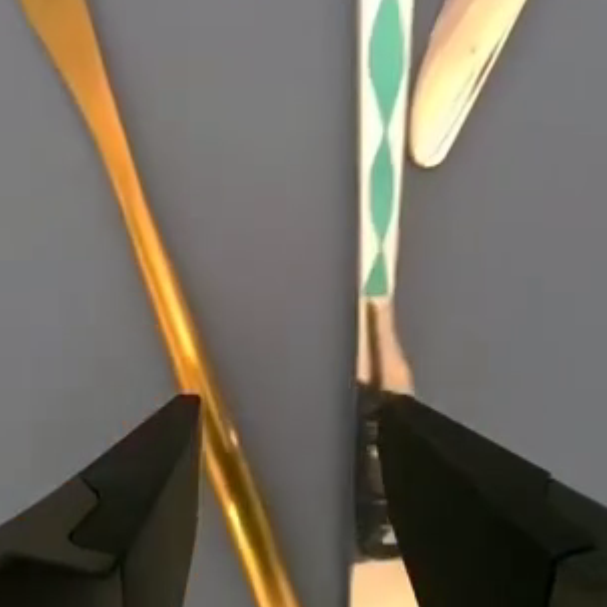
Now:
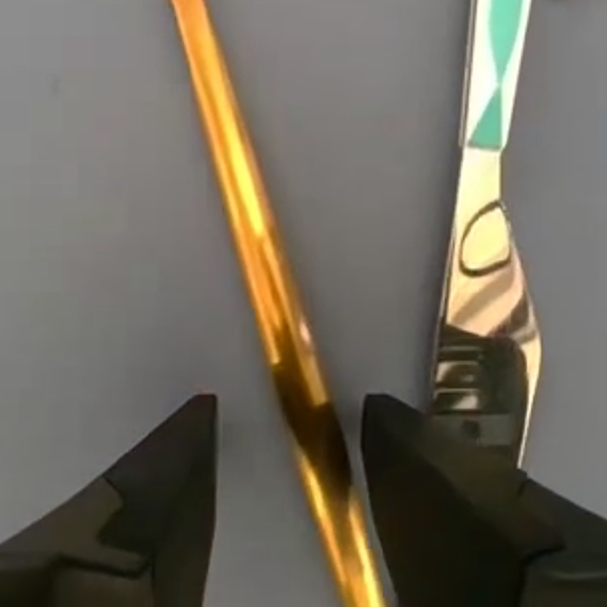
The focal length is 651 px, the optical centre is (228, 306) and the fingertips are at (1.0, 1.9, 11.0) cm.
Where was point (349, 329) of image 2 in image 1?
[274, 443]
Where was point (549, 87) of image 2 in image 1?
[426, 267]
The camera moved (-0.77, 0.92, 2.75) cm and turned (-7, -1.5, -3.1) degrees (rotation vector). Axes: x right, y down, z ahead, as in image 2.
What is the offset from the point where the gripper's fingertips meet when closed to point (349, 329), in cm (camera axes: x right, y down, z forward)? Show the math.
Match in image 1: (274, 443)
Lens distortion: small
Without the rotation = (274, 443) rotated by (7, 1.5, 3.1) degrees = (285, 365)
Parallax in x = 285 - 349 = -64 px
Pixels from centre = 285 - 228 = 57 px
Depth = (focal length · move right - pixels from centre · move ahead) / parallax = (651 · (-0.77) - 57 · 2.75) / (-64) = (-501.27 - 156.75) / (-64) = -658.02 / (-64) = 10.3 cm
Right of the camera = (x - centre x) · depth / focal length = (349 - 228) · 10.3 / 651 = 1.9 cm
Down from the camera = (y - centre y) · depth / focal length = (329 - 306) · 10.3 / 651 = 0.4 cm
Offset = (right, down, depth) - fingertips = (1.9, 0.4, 10.3) - (1.0, 1.9, 11.0) = (0.9, -1.5, -0.7) cm
Between the fingers? maybe
